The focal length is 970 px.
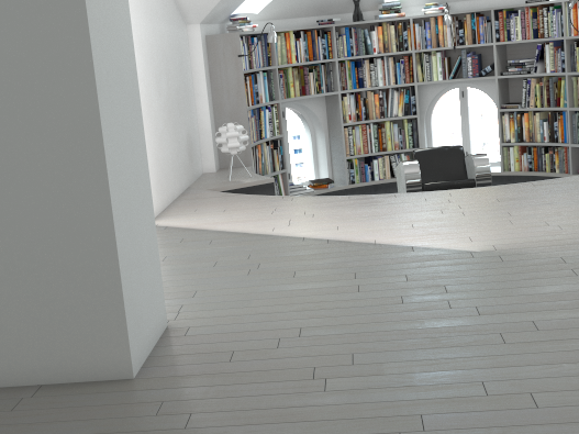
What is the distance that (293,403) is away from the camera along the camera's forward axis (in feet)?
10.9

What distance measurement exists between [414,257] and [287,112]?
88.1 ft

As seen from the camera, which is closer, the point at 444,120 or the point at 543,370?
the point at 543,370

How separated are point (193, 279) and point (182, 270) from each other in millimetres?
254

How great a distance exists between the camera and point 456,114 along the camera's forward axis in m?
35.2

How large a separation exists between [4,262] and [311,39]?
7.90 m

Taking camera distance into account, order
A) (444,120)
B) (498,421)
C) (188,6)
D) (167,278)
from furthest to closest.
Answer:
(444,120), (188,6), (167,278), (498,421)

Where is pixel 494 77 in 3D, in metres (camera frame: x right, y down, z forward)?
(2.34, -1.59, 11.20)

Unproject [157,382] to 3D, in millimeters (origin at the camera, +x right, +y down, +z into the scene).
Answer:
(-497, 625, 3658)

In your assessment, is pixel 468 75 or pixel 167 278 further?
pixel 468 75

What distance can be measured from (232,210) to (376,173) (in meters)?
4.55

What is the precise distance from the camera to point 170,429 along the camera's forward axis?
3197mm

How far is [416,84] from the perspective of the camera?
452 inches

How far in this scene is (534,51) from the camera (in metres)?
11.2

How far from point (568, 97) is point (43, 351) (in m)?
8.10

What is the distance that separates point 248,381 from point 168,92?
511 cm

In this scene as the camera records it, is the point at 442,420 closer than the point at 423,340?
Yes

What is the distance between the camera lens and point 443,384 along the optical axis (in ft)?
11.1

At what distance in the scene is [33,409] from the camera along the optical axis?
11.5 feet

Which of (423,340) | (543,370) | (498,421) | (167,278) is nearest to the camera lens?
(498,421)

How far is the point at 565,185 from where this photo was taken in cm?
707

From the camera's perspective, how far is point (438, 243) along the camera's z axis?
557cm

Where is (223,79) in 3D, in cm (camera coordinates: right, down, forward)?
(-67, -140, 988)
